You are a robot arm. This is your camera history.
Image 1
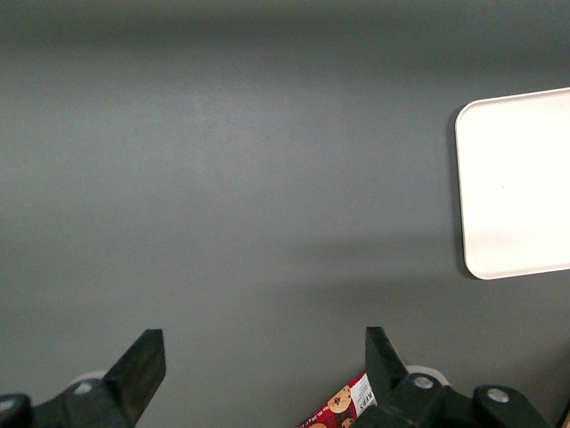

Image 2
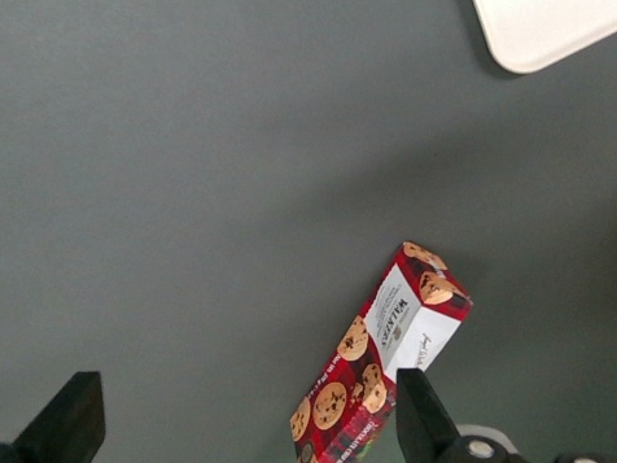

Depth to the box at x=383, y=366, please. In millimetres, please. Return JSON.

{"estimate_mm": 446}

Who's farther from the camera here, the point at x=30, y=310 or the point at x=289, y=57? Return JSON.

{"estimate": "point at x=30, y=310"}

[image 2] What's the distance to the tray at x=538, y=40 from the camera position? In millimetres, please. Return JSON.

{"estimate_mm": 425}

